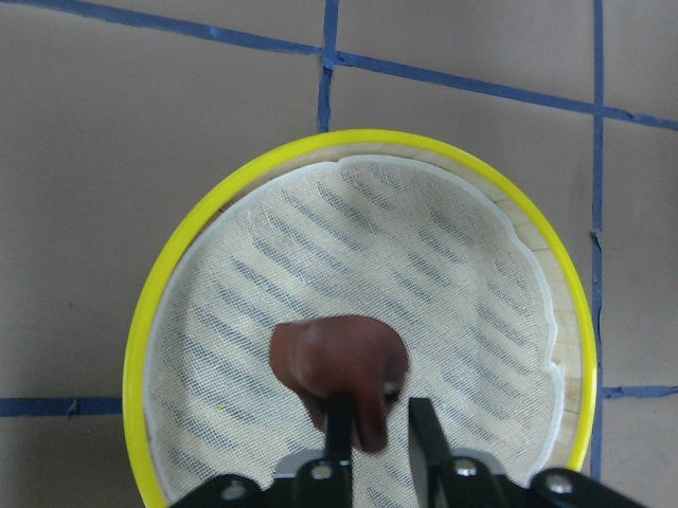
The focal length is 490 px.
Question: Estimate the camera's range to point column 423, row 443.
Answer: 13.1 cm.

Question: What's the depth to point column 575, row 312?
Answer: 25.2 cm.

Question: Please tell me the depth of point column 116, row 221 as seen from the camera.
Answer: 29.7 cm.

